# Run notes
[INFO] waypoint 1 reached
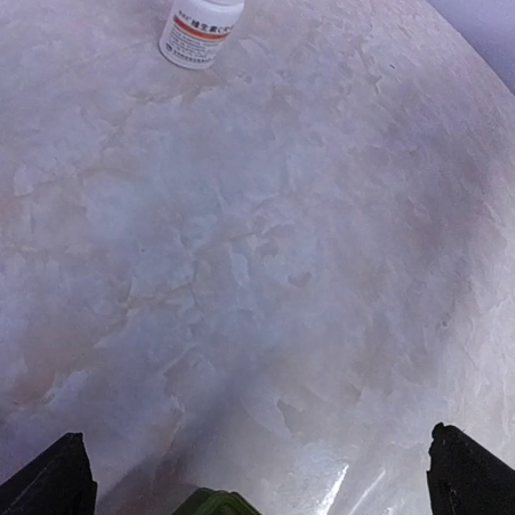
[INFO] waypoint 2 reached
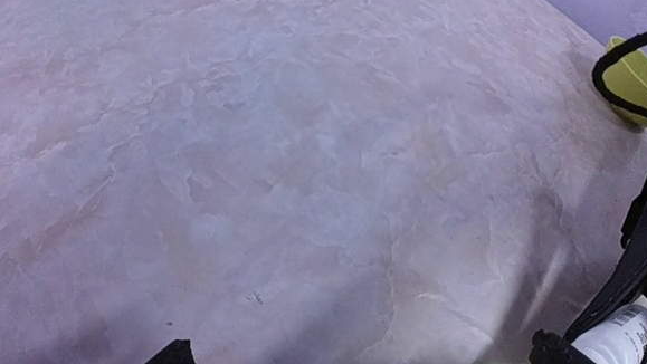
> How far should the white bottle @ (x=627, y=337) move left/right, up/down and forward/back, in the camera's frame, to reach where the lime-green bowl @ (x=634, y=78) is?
Right 0.151 m, up 0.152 m, forward 0.180 m
